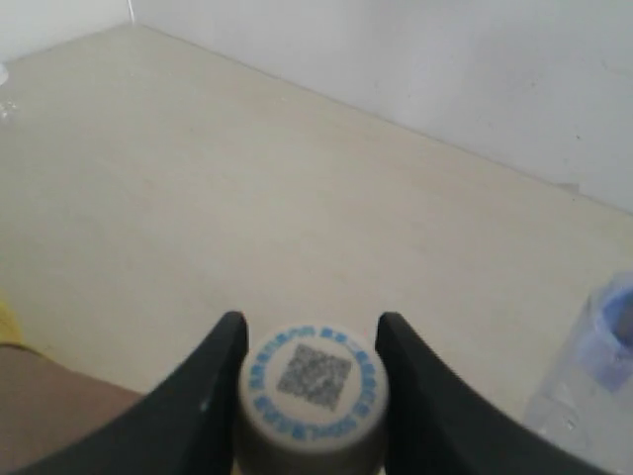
> Give me the range from the camera to the QR-coded cap at [314, 381].
(1) 17 cm
(2) 9 cm
2
> Give me the range from the camera to the surface at [415, 353].
(1) 16 cm
(2) 10 cm
2
> Give me the range from the camera to the surface at [113, 424].
(1) 5 cm
(2) 11 cm
(3) 16 cm
(4) 7 cm
4
> Give me the range from the camera to the surface at [34, 42].
(1) 182 cm
(2) 83 cm
2
